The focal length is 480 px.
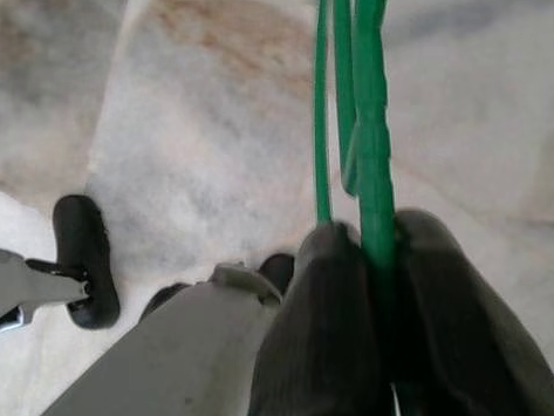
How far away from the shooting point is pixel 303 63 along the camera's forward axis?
0.659m

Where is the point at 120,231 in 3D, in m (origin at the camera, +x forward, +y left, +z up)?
(0.690, 0.223, -0.033)

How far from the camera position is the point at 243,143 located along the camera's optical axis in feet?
2.187

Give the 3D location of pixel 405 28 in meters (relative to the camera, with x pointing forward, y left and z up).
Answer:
(0.646, -0.178, 0.247)

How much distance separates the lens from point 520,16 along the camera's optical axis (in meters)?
0.630

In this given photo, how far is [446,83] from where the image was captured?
2.098 feet

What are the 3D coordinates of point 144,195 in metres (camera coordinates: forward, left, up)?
(0.686, 0.187, 0.018)

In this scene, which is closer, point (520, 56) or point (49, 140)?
point (520, 56)

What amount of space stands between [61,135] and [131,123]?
0.356 ft

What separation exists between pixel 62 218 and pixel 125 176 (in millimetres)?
104

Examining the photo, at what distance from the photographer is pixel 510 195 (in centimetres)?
62.8

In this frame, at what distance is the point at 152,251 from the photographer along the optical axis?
68.2cm

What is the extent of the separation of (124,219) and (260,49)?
0.308 meters

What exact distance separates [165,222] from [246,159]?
0.473 feet

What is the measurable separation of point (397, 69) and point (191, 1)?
308 mm

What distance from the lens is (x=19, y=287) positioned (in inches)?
19.43

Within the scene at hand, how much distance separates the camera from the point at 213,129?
67.4cm

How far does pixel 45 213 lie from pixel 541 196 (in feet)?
2.297

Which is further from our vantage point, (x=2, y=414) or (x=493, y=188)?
(x=2, y=414)

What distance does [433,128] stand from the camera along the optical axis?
0.639m
